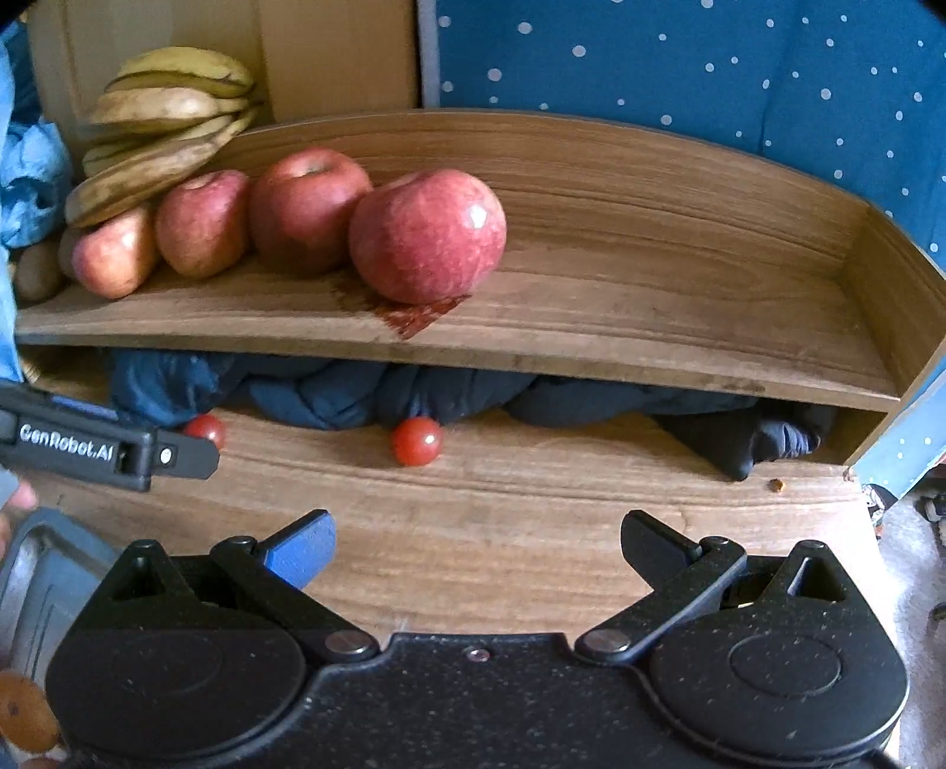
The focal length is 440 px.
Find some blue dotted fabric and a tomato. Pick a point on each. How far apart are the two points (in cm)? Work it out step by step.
Blue dotted fabric: at (740, 71), depth ~ 15.3 cm
Tomato: at (417, 441), depth ~ 21.1 cm
Difference in the image plane ~ 26.0 cm
Depth difference = 21.1 - 15.3 = 5.8 cm
Total distance = sqrt(difference in the image plane**2 + depth difference**2) = sqrt(26.0**2 + 5.8**2) = 26.6 cm
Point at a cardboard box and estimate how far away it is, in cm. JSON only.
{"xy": [331, 52], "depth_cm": 17.6}
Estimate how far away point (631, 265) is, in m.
0.218
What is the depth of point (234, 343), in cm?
19.4
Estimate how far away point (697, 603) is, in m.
0.064
